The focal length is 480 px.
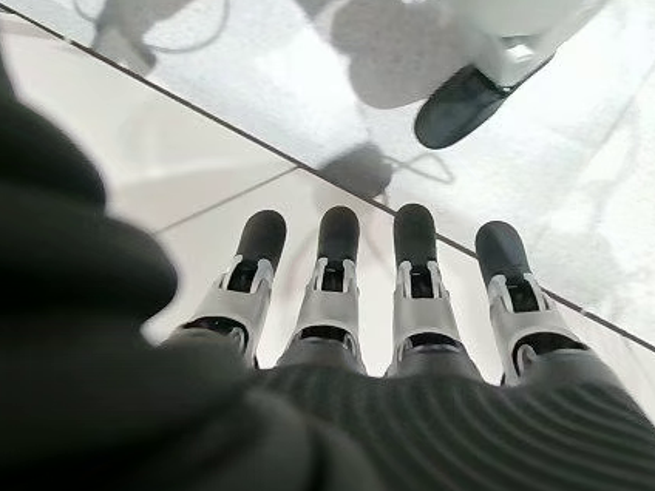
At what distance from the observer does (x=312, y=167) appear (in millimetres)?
594

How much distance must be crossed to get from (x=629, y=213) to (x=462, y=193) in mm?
181

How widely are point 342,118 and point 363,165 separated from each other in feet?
0.211

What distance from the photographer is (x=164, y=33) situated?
23.72 inches

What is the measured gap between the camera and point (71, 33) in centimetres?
62.9

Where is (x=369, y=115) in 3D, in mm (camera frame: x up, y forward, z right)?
(158, 567, 52)

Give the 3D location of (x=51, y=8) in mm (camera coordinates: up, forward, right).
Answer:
(310, 629, -357)

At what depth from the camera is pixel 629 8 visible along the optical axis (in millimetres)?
483

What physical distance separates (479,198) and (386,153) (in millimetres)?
122

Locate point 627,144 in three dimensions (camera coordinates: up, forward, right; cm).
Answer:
(11.2, 51.9, 33.0)

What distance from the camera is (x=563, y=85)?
516mm

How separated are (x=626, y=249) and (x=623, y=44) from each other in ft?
0.734

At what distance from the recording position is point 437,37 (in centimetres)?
53.1

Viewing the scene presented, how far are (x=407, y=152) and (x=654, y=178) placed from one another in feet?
0.883

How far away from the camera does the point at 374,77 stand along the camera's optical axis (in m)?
0.557

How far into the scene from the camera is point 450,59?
0.534m

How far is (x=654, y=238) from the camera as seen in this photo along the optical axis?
537mm

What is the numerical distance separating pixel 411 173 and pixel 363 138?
73mm
